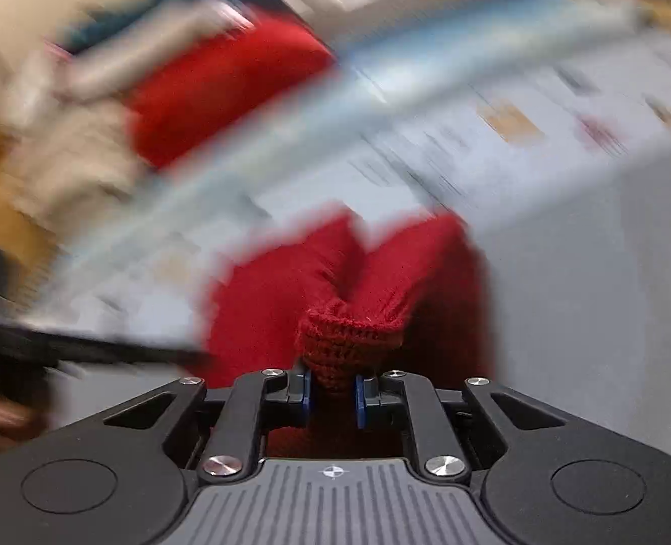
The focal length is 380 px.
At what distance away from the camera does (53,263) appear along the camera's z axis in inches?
43.63

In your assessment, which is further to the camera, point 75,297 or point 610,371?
point 75,297

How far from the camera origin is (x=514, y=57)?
1.952 ft

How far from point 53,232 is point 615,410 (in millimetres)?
1502

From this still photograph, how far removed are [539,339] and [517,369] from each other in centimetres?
3.3

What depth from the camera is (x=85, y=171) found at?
898 millimetres

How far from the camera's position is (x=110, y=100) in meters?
0.879

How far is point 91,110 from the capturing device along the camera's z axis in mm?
863

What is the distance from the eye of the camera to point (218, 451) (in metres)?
0.061

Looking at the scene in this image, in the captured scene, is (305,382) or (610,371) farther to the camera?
(610,371)

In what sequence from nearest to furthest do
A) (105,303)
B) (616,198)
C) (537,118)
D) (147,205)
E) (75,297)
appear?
(616,198) < (537,118) < (105,303) < (75,297) < (147,205)

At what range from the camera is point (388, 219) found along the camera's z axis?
1.536 ft

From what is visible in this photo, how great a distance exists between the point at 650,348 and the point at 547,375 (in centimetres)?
9.6

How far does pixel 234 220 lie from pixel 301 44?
1.585 feet

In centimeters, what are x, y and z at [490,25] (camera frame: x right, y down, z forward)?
(39.4, -62.4, 74.9)

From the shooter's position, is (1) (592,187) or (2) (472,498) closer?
(2) (472,498)

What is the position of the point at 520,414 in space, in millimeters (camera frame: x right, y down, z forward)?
(43, 33, 75)

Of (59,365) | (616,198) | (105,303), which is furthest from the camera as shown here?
(105,303)

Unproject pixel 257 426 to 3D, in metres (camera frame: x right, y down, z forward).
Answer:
(-0.016, 0.031, 0.071)

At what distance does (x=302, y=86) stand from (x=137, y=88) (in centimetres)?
48.9

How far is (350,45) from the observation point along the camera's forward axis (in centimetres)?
97.3

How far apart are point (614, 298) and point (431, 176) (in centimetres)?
29.2

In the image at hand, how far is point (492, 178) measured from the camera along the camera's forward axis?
0.429 m
